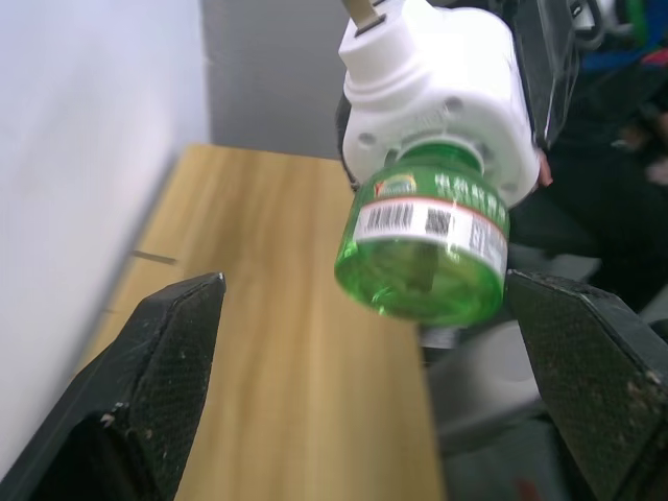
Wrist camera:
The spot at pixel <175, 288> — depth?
8.2 centimetres

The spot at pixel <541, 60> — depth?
11.7 centimetres

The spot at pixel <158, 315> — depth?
7.1 centimetres

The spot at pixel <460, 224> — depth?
9.0 centimetres

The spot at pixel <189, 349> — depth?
7.7 centimetres

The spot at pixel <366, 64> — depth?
10.2 centimetres

